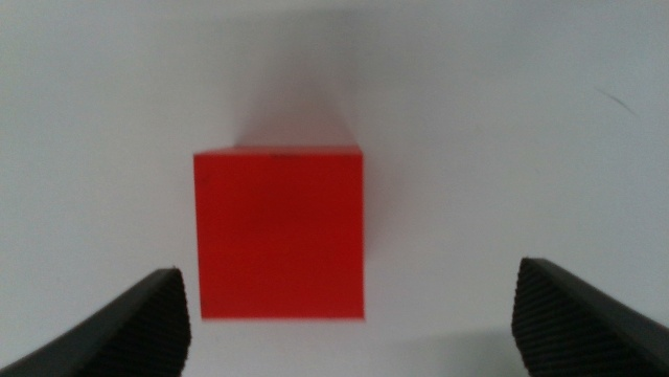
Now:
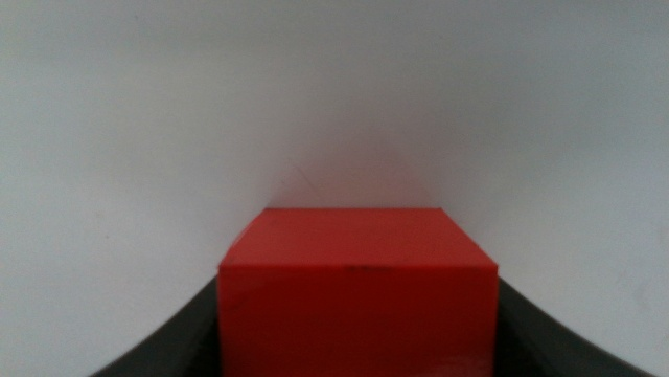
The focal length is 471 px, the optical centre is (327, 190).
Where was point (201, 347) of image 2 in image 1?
on the gripper
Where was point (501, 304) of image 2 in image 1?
on the gripper
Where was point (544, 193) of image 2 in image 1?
out of view
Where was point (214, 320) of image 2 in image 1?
on the gripper
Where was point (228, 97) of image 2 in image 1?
out of view
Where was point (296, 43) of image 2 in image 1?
out of view
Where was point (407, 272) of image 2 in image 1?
moved
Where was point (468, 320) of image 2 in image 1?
on the gripper
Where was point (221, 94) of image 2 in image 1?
out of view
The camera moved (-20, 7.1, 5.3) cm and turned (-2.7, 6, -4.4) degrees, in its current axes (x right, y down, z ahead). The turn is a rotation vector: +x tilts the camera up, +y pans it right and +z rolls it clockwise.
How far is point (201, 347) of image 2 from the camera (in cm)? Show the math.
Same point in image 1: it moves with the camera, so can't triangulate
Depth ≈ 8.7 cm
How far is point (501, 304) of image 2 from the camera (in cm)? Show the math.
Same point in image 1: it moves with the camera, so can't triangulate
Depth ≈ 9.3 cm
